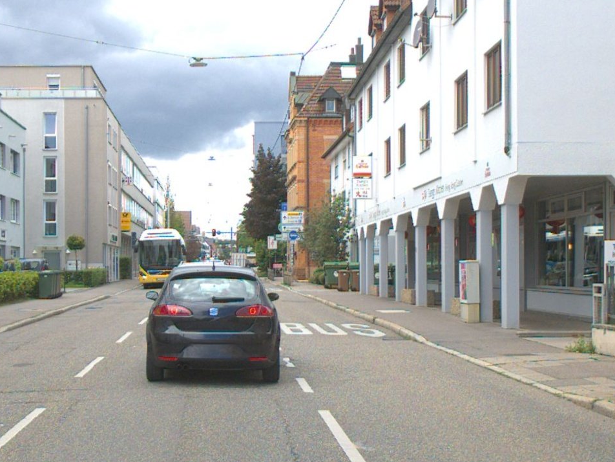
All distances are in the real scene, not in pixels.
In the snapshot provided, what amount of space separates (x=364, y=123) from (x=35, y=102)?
98.7 ft

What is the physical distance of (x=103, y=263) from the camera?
6883 centimetres

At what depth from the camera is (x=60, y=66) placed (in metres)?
70.6

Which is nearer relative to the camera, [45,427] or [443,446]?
[443,446]

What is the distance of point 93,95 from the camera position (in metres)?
69.7

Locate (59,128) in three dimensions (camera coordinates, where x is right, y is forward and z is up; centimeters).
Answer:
(-1654, 6879, 651)

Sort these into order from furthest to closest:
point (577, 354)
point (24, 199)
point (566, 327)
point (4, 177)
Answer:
point (24, 199)
point (4, 177)
point (566, 327)
point (577, 354)

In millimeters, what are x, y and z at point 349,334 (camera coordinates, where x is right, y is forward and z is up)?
(892, 22474, -2109)

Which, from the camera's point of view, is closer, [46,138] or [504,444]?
[504,444]

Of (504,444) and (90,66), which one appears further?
(90,66)

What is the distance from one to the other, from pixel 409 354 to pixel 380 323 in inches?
322

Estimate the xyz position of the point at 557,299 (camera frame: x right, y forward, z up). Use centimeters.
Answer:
(644, 2744, -169)

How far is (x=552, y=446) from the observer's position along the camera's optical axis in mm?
8950

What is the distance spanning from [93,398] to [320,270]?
52358 mm

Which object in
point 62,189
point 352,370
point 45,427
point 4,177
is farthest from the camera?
point 62,189

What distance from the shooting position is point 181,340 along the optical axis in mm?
12547

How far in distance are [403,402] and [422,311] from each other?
17530mm

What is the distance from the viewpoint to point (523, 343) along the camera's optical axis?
19499mm

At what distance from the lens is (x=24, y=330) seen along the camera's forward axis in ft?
78.9

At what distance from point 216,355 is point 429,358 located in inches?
222

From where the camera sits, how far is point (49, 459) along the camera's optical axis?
26.2ft

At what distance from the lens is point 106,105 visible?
71.3 m

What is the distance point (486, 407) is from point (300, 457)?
356cm
